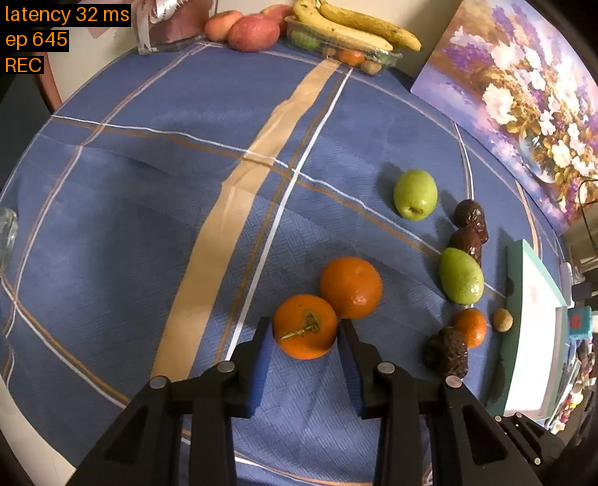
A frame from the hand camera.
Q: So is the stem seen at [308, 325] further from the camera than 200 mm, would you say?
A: no
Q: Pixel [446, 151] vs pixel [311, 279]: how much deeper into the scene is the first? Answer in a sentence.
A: My estimate is 83 mm.
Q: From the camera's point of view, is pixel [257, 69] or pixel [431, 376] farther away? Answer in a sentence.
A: I think pixel [257, 69].
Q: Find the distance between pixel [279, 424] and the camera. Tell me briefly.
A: Maybe 120 mm.
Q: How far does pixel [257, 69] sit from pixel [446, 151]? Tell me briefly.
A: About 266 mm apart.
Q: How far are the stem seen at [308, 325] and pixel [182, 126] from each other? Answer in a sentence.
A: It's about 199 mm.
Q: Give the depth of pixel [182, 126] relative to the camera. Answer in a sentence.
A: Its depth is about 162 mm.
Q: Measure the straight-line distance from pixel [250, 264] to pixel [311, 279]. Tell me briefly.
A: Close to 41 mm.
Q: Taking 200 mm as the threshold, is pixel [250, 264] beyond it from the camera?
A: no
